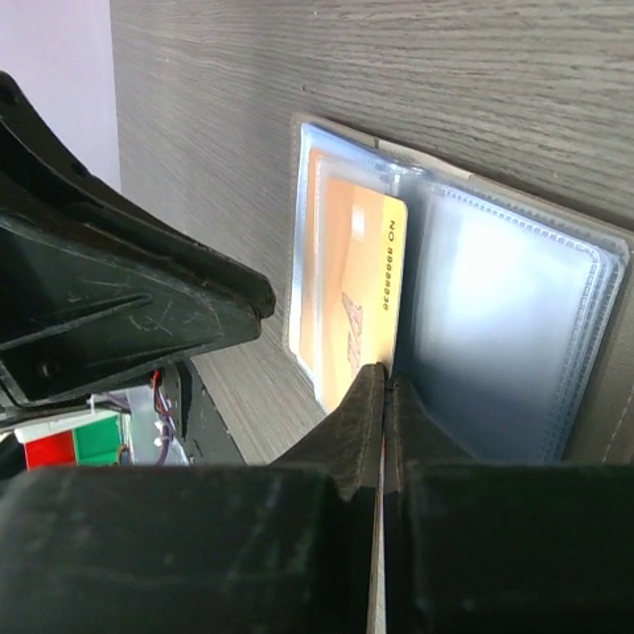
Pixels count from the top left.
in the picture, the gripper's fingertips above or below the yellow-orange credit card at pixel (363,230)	below
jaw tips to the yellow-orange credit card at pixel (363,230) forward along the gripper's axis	3 centimeters
